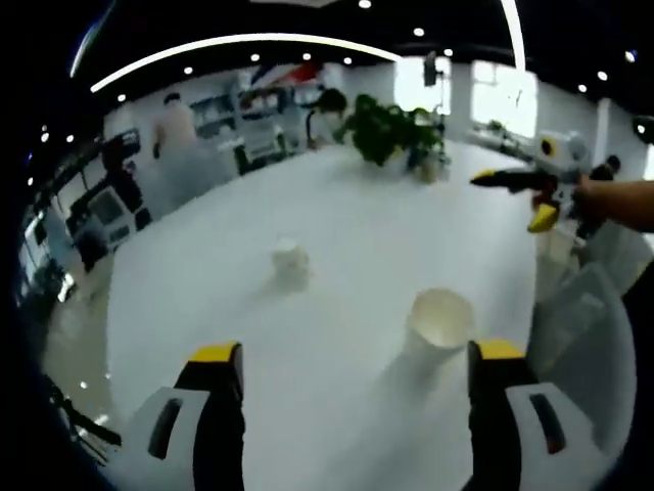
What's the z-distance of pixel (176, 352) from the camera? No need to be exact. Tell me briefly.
Pixel (176, 352) sits 249 millimeters from the camera.
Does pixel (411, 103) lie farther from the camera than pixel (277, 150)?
Yep
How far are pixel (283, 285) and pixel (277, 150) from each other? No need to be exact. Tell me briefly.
From pixel (283, 285) to pixel (277, 150) it is 2765 millimeters.
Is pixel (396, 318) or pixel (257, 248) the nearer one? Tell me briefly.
Looking at pixel (396, 318) and pixel (257, 248), what sits nearer the lens is pixel (396, 318).
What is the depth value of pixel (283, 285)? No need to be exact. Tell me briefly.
From the lens, pixel (283, 285) is about 375 millimeters away.
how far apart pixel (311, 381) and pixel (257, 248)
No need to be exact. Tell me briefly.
The segment joining pixel (311, 381) and pixel (257, 248) has a length of 330 millimeters.
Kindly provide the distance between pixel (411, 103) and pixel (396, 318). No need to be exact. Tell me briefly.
The actual distance between pixel (411, 103) and pixel (396, 318) is close to 6131 millimeters.
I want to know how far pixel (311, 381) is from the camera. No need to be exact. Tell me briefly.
The camera is separated from pixel (311, 381) by 241 millimeters.
